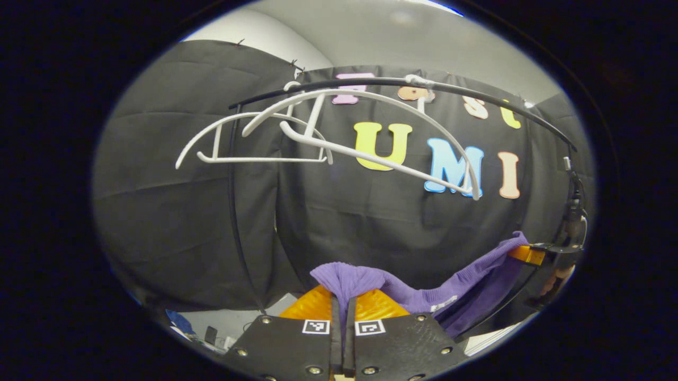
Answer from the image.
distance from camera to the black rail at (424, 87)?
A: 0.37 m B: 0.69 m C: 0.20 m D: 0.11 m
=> C
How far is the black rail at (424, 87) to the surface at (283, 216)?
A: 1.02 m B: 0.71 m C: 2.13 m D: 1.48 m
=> A
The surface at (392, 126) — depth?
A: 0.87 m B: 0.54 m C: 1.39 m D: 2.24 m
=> A
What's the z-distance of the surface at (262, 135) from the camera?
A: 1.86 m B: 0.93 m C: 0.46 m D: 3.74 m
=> B
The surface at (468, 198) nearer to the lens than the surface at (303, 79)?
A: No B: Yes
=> B
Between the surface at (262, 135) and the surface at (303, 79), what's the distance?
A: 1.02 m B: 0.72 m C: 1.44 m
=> B
